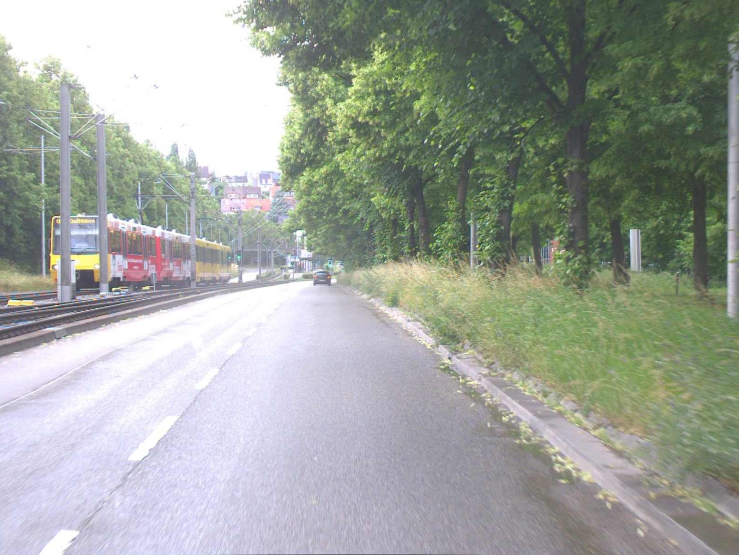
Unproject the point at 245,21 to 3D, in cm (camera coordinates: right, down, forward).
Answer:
(-176, -360, 2237)

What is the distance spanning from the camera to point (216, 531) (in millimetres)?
8784

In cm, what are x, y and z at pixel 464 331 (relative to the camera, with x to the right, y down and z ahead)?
(142, 80, 2357)

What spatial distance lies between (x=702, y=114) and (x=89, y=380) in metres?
15.6

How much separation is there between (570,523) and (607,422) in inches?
139

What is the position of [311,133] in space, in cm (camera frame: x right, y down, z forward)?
(-187, -465, 5163)

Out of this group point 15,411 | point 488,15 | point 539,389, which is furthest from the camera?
point 488,15

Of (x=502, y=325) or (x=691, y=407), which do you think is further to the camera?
(x=502, y=325)

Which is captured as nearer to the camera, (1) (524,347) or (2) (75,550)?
(2) (75,550)

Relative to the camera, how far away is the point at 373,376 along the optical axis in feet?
64.8

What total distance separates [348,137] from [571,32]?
88.4ft

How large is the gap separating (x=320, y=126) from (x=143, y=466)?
40.8m

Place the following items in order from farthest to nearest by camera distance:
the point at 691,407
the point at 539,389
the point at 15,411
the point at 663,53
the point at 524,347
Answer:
1. the point at 663,53
2. the point at 524,347
3. the point at 539,389
4. the point at 15,411
5. the point at 691,407

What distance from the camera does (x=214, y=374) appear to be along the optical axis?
19355mm

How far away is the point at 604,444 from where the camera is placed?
39.5ft

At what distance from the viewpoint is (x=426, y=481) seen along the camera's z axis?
1065 centimetres

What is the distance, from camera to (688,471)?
899 cm

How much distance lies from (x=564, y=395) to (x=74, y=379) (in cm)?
628

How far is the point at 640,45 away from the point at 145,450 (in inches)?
411

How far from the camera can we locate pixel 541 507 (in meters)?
9.72

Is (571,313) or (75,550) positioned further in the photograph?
(571,313)

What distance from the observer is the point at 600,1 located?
19.9 meters

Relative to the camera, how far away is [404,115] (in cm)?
4030
